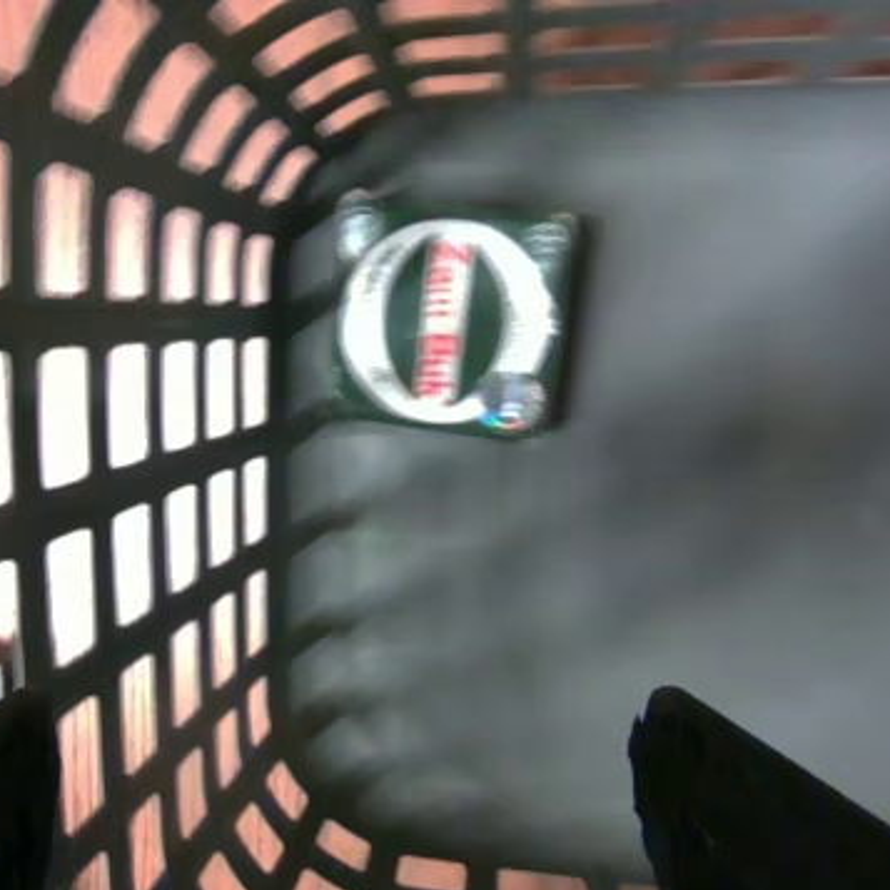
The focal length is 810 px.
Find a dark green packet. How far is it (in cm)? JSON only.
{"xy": [457, 307], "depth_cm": 22.1}
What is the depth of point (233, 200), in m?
0.20
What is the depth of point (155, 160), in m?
0.17
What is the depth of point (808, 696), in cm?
23.9
